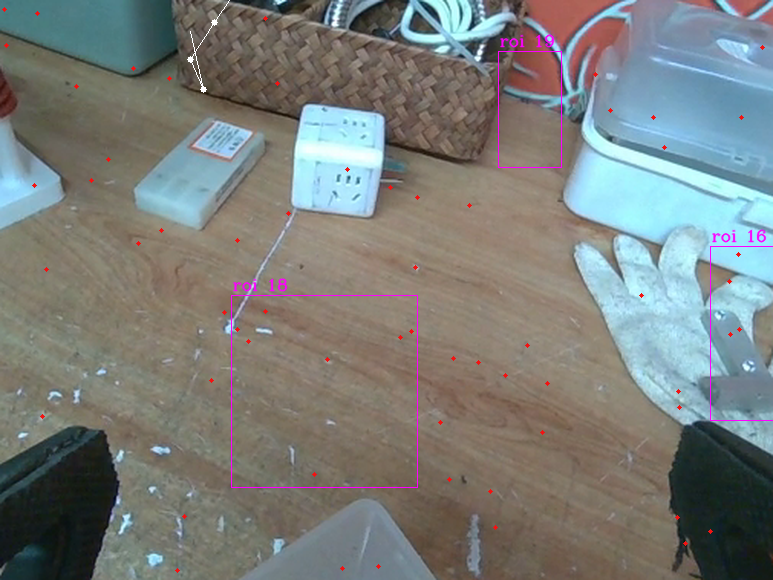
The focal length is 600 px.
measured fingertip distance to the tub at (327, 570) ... 5.7 inches.
